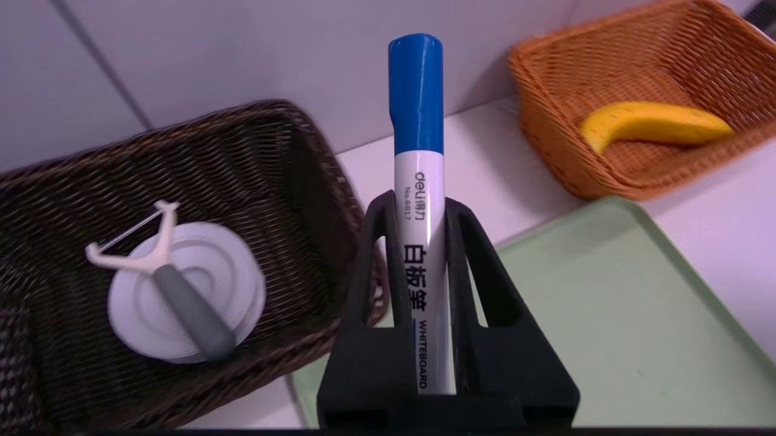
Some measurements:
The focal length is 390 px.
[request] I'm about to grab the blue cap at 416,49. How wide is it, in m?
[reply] Around 0.016 meters, I'd say.
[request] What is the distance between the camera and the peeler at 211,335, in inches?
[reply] The peeler at 211,335 sits about 10.5 inches away.
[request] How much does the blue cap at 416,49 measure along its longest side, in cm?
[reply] I'd say 3.5 centimeters.
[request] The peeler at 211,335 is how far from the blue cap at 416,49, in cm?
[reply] Roughly 23.9 centimeters in a straight line.
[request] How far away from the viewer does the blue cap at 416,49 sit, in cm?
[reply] The camera is 11.3 centimeters from the blue cap at 416,49.
